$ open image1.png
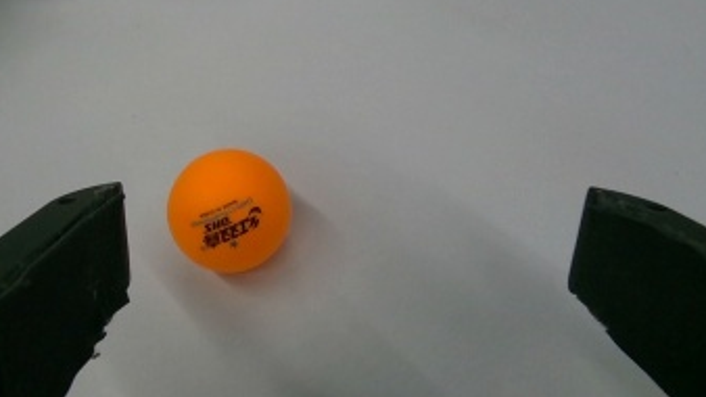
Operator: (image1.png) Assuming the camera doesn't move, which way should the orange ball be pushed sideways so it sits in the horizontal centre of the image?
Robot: right
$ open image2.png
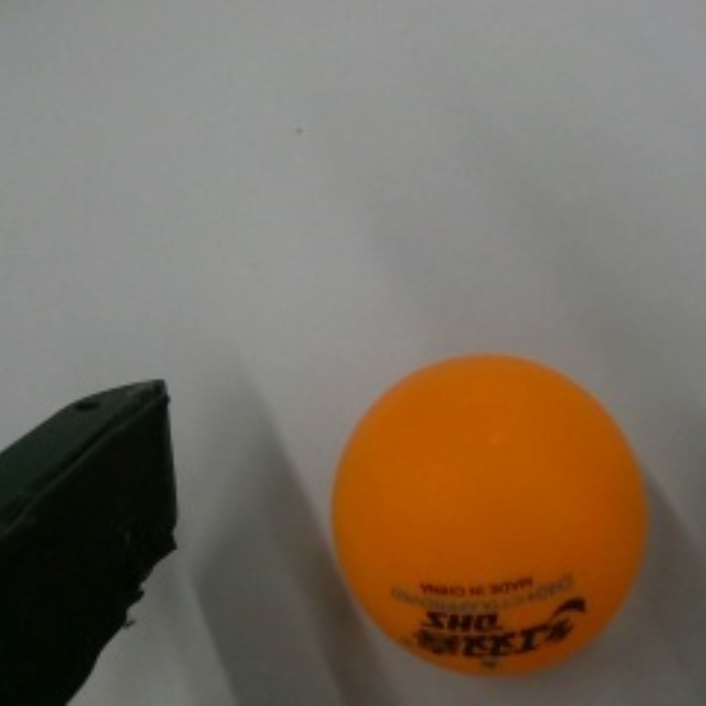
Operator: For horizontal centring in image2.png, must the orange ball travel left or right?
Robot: left
